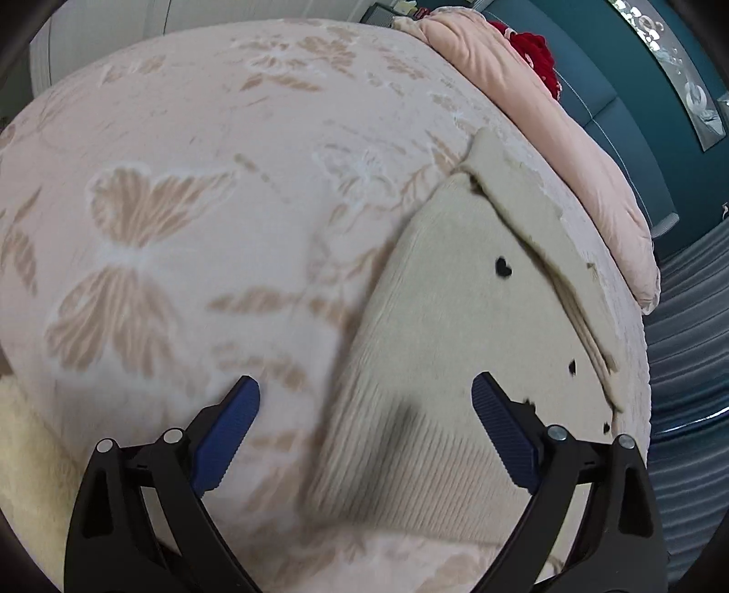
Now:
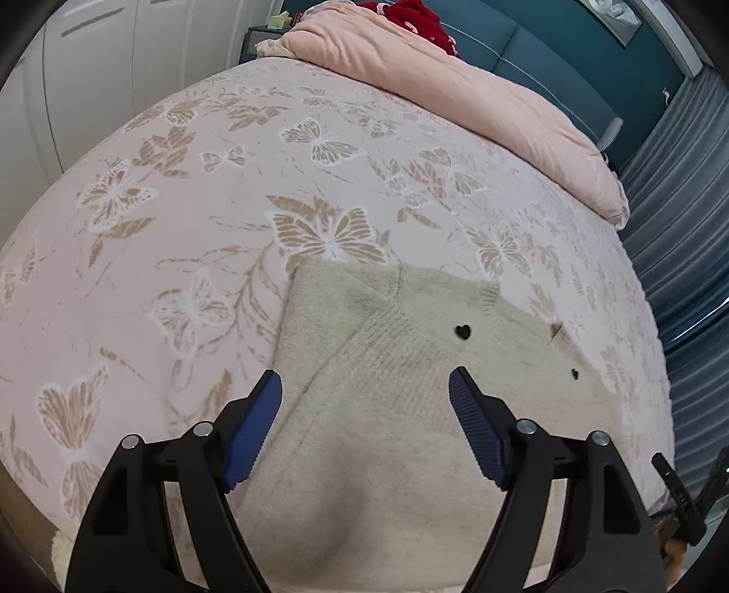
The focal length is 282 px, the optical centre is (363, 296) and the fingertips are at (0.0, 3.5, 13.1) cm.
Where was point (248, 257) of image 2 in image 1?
[413, 163]
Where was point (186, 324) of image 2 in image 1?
[355, 179]
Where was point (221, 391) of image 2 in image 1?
[381, 256]
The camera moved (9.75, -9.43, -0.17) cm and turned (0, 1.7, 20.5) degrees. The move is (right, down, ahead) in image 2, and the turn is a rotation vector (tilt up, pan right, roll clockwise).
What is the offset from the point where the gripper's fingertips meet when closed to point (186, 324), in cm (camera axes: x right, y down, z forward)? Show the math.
In image 1: (355, 179)
Lens distortion: too large to triangulate
Estimated depth ≈ 18.6 cm
Right of the camera ≈ -13.8 cm
Down from the camera ≈ 2.1 cm
Offset = (right, down, depth) − fingertips = (-13.8, 2.1, 18.6) − (0.0, 3.5, 13.1) = (-13.8, -1.4, 5.5) cm
If I closed now, would that point be between the fingertips? no
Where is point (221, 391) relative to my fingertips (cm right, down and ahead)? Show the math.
In image 1: (381, 256)
Lens distortion: too large to triangulate
Estimated depth ≈ 17.4 cm
Right of the camera ≈ -10.1 cm
Down from the camera ≈ 6.7 cm
Offset = (right, down, depth) − fingertips = (-10.1, 6.7, 17.4) − (0.0, 3.5, 13.1) = (-10.1, 3.2, 4.3) cm
If I closed now, would that point be between the fingertips? no
